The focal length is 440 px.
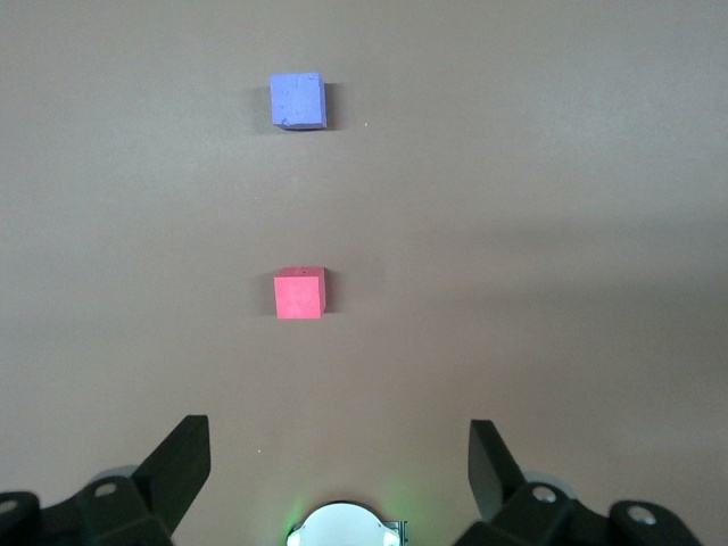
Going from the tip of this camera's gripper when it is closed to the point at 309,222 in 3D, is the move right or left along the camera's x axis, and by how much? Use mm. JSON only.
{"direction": "left", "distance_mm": 72}

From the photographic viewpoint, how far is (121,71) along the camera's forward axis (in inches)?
23.20

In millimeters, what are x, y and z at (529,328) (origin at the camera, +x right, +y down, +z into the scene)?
(242, 75, 658)

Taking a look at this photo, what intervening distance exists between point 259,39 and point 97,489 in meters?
0.603

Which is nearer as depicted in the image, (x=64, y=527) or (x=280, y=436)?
(x=64, y=527)

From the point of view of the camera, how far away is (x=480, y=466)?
0.139 m

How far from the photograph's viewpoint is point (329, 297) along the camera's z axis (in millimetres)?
654

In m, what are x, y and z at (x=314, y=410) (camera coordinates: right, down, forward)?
(-0.084, 0.209, 0.696)

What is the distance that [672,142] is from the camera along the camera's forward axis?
23.39 inches

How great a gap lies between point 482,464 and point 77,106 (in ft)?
2.299

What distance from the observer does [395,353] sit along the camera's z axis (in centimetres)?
67.1

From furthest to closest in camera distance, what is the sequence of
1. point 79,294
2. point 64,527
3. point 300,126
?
point 79,294 → point 300,126 → point 64,527

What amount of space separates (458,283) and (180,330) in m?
0.426

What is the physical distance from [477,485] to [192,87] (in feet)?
2.034

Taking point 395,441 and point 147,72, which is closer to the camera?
point 147,72

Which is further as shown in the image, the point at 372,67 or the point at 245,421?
the point at 245,421

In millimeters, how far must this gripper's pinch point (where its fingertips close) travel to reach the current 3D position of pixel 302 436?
584

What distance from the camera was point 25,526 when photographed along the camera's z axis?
3.71 inches

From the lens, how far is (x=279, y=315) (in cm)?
60.3

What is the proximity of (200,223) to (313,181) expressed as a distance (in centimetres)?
17.5

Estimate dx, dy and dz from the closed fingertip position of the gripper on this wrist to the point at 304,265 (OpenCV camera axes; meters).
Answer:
(-0.082, -0.080, 0.480)

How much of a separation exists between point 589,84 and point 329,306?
0.468 metres

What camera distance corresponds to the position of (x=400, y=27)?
1.871 feet

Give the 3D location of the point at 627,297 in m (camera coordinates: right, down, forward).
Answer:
(0.382, 0.029, 0.644)

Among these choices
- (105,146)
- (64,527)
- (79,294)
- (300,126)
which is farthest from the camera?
(79,294)

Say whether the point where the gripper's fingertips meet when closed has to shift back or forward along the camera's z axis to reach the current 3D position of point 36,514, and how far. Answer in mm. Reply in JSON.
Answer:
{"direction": "back", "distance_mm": 65}

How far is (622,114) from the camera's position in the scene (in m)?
0.588
